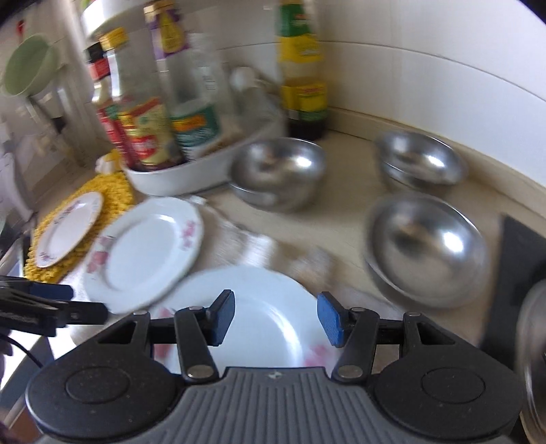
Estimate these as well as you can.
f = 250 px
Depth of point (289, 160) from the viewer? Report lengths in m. 0.309
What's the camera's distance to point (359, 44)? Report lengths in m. 0.289
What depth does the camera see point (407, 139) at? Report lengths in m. 0.281
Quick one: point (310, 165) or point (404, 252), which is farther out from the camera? point (310, 165)
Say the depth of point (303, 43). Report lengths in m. 0.283
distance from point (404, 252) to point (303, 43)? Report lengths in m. 0.307
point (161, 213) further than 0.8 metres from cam no
